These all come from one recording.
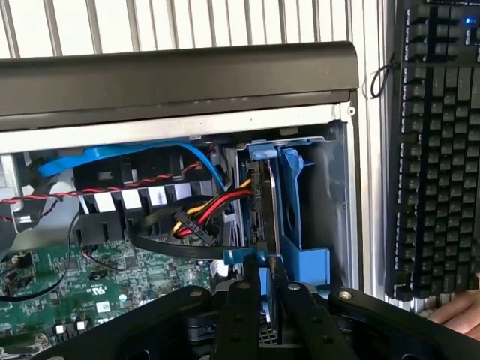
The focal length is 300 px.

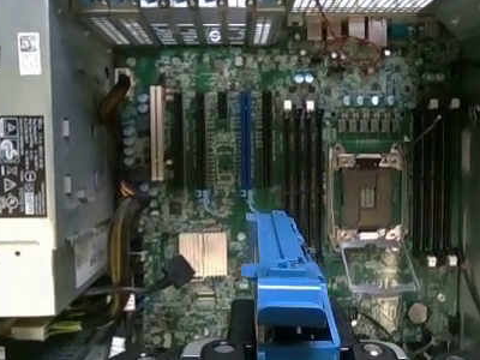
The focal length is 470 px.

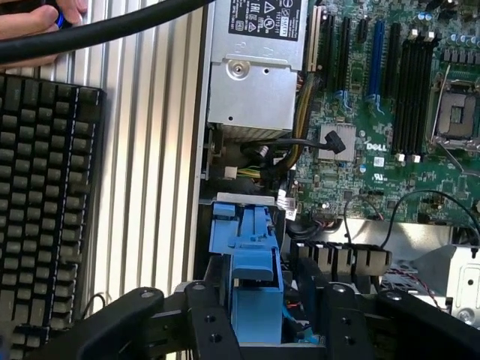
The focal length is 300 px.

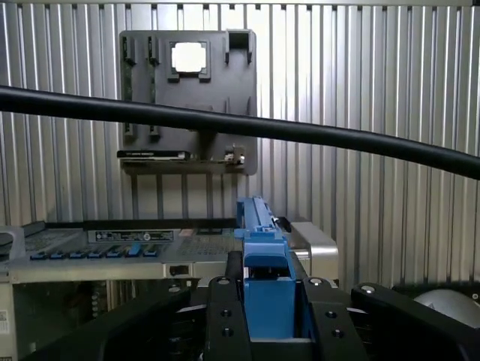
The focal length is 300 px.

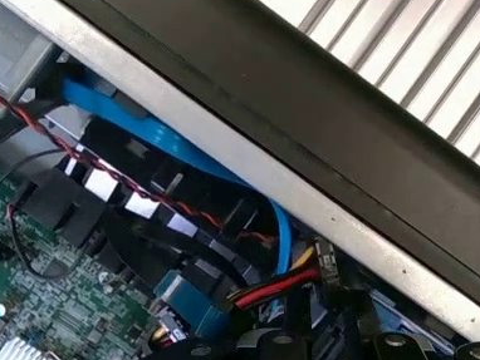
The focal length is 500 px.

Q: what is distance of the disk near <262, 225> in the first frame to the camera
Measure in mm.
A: 201
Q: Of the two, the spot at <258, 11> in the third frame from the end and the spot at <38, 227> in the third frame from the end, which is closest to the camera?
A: spot at <258, 11> in the third frame from the end
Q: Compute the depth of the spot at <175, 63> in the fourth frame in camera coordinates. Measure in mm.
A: 432
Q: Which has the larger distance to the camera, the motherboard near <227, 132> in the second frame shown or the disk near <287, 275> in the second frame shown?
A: motherboard
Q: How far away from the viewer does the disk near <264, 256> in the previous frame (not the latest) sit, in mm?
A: 118
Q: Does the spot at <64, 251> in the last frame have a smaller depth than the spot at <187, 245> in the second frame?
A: Yes
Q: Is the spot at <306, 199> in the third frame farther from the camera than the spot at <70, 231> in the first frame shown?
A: Yes
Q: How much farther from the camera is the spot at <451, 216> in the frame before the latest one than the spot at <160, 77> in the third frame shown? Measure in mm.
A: 114
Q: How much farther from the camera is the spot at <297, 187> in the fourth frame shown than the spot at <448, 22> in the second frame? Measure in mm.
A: 82
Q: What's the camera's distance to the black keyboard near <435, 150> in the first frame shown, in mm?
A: 349
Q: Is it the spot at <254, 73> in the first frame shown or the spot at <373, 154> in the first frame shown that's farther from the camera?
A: spot at <373, 154> in the first frame shown
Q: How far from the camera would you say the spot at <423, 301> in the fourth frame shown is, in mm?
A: 479
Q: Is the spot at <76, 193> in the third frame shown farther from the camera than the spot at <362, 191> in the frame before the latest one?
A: No
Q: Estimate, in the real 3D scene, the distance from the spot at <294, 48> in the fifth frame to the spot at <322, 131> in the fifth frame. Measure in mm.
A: 27
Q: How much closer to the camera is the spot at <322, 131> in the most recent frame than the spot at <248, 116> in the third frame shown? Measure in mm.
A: 63
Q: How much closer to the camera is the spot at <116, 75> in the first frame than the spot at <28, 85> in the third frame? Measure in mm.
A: 179
